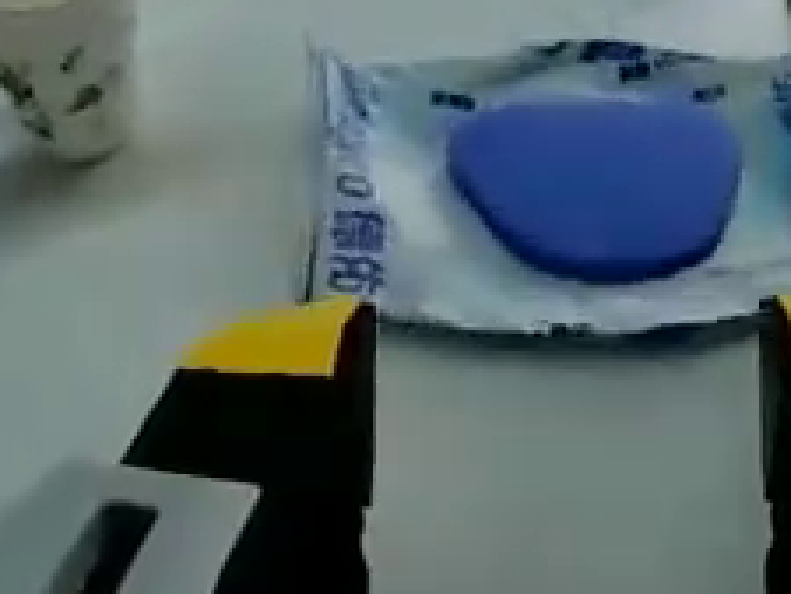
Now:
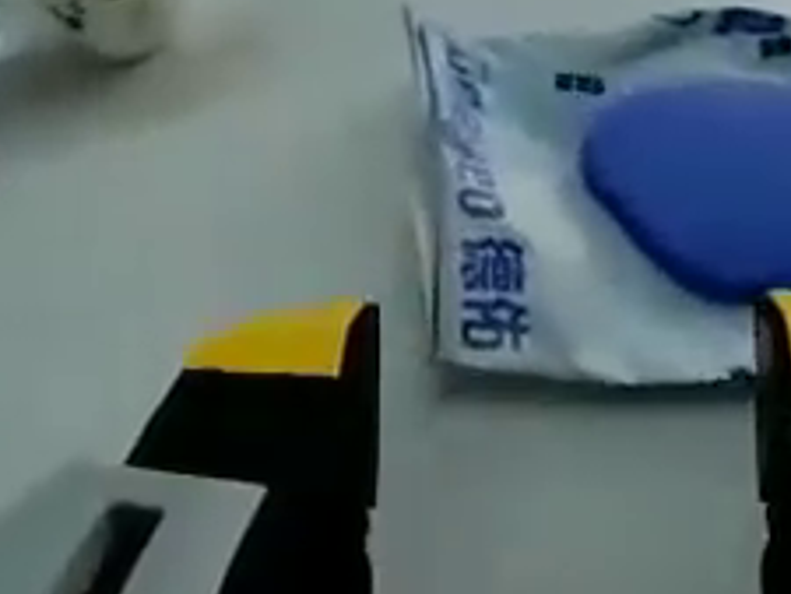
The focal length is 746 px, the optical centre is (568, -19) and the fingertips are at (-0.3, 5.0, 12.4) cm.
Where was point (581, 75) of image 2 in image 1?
[455, 94]
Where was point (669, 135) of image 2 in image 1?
[528, 142]
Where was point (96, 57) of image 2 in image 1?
[64, 160]
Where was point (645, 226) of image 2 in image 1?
[499, 216]
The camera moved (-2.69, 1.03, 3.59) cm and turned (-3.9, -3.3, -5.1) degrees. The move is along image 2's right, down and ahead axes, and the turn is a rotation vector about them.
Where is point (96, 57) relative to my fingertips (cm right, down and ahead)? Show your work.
Match in image 1: (64, 160)
Lens distortion: too large to triangulate
Depth by eye ≈ 19.2 cm
Right of the camera ≈ -14.3 cm
Down from the camera ≈ 2.3 cm
Offset = (right, down, depth) − fingertips = (-14.3, 2.3, 19.2) − (-0.3, 5.0, 12.4) = (-14.0, -2.7, 6.8) cm
Would the fingertips close on that exact spot? no
